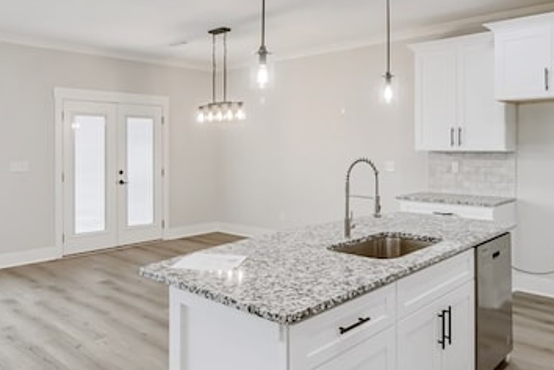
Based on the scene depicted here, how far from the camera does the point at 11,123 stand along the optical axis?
571 cm

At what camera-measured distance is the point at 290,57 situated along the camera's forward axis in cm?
676

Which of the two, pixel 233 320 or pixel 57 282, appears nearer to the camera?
pixel 233 320

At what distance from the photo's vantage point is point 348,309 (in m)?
1.90

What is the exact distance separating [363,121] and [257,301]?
4664mm

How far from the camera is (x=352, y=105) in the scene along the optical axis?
6.13 m

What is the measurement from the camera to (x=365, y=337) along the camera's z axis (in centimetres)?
200

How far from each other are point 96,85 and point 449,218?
5009 millimetres

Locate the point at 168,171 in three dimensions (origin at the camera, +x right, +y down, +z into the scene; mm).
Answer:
(-1671, -222, 7368)

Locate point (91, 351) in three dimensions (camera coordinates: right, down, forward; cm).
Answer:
(-132, 117, 353)

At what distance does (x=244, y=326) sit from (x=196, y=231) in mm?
6162

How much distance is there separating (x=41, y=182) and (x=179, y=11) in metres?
2.95

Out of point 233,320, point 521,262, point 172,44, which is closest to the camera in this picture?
point 233,320

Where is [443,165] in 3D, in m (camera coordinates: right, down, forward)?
(1.82, -0.23, 5.31)

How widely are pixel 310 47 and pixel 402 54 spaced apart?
4.42ft

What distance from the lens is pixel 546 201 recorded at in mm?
4660

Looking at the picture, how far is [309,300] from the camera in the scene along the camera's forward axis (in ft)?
5.59

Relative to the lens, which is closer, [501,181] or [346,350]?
[346,350]

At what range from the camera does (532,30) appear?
4.17 metres

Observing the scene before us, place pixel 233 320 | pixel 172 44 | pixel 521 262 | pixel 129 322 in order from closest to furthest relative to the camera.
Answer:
pixel 233 320 < pixel 129 322 < pixel 521 262 < pixel 172 44

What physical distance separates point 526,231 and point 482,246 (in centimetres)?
226

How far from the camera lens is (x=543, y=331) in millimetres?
3904

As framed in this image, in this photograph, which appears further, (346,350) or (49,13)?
(49,13)
